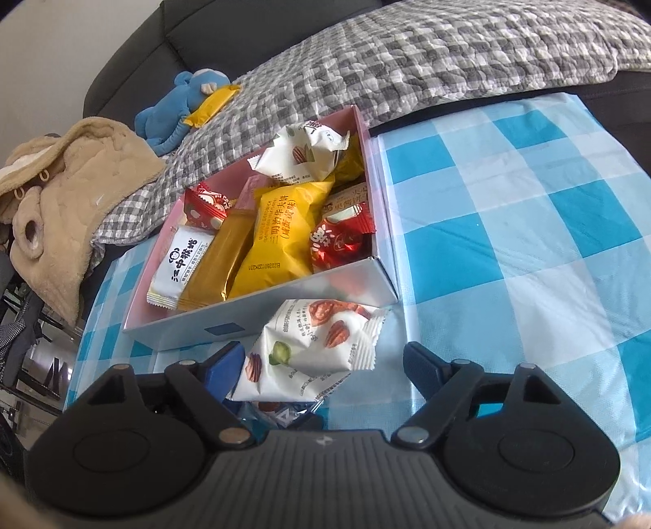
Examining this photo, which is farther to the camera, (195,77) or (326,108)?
(195,77)

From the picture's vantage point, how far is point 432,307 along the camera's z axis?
166mm

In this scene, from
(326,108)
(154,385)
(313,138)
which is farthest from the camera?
(326,108)

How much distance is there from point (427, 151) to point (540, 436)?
0.818ft

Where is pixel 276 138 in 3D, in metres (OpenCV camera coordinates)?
(-0.037, -0.110, 0.222)

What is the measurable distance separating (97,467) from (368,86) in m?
0.35

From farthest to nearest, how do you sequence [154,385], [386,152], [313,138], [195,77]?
[195,77], [386,152], [313,138], [154,385]

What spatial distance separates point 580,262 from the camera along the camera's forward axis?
128 millimetres

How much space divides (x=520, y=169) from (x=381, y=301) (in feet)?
0.49

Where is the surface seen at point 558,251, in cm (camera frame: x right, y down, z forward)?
(14.0, -1.5, 14.0)

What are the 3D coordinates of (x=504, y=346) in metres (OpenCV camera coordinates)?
(0.093, 0.036, 0.132)

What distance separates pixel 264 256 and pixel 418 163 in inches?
6.01

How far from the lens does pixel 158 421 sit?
0.182ft

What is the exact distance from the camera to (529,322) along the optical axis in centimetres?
13.1

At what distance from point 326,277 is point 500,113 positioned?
0.803 ft

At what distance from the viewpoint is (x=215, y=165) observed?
1.234 ft

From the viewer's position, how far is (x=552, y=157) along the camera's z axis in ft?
0.56

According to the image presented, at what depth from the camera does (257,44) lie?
1.987ft

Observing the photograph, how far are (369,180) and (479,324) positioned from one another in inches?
4.26

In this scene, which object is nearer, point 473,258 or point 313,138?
point 473,258

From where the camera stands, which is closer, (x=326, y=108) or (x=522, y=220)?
(x=522, y=220)

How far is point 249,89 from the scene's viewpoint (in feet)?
1.68

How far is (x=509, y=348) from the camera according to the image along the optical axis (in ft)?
0.43
